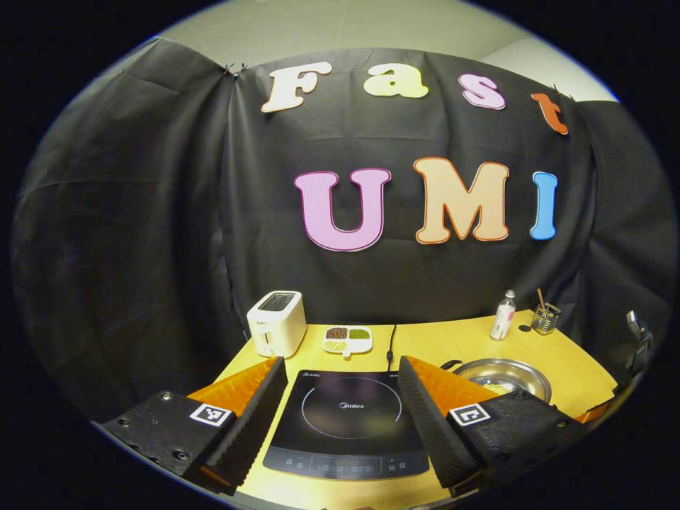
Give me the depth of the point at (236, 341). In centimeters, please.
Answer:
Estimated at 75.9 cm.
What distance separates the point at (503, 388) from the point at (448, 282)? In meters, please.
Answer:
Straight line: 0.438 m.
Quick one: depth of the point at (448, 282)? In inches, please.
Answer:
About 26.9 in.
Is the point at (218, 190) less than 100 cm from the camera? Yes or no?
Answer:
yes
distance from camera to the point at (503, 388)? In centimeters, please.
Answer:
It's about 31.5 cm away.
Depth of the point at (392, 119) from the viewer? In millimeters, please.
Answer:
573 mm or so.
